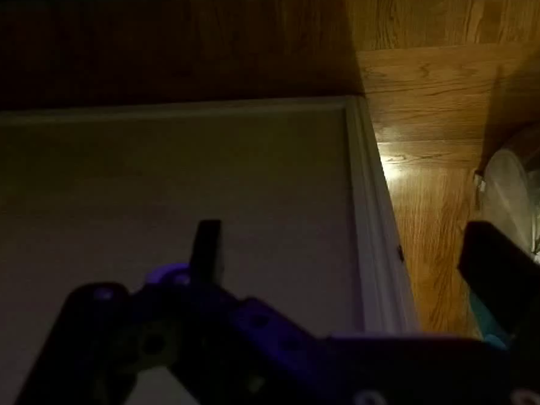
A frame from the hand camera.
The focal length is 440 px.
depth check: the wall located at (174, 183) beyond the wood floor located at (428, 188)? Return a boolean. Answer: false
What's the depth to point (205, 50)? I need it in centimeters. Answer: About 159.7 centimeters from the camera.
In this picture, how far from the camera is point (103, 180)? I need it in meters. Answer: Estimated at 1.118 meters.
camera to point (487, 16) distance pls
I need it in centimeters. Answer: It's roughly 142.1 centimeters from the lens.
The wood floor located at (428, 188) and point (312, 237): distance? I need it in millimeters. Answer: Best guess: 1076 millimeters.
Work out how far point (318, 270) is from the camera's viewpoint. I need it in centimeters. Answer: The camera is 68.7 centimeters from point (318, 270).
